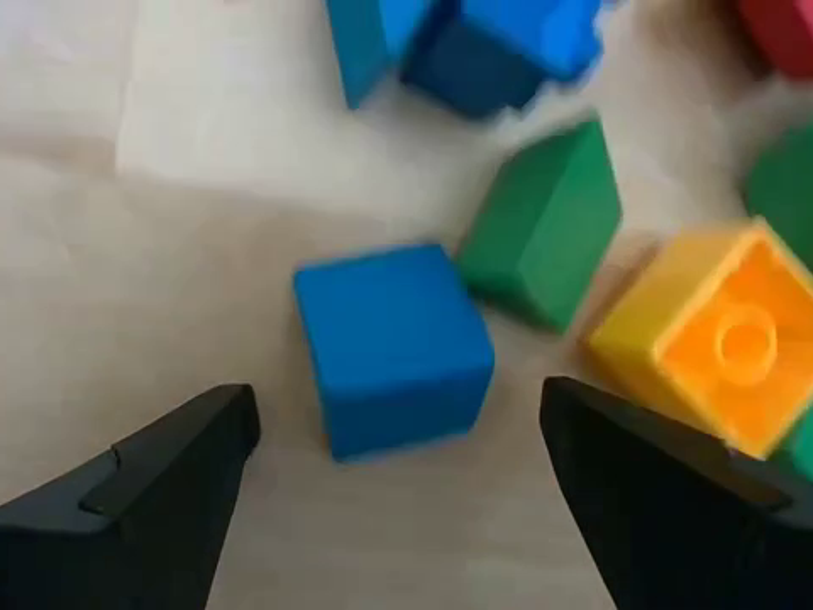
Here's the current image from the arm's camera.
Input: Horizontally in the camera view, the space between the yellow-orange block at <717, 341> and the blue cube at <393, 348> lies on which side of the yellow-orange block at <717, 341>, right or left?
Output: left
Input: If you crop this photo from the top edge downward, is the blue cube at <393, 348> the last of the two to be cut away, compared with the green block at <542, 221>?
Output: yes
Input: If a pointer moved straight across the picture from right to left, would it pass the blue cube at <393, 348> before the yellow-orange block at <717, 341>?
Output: no
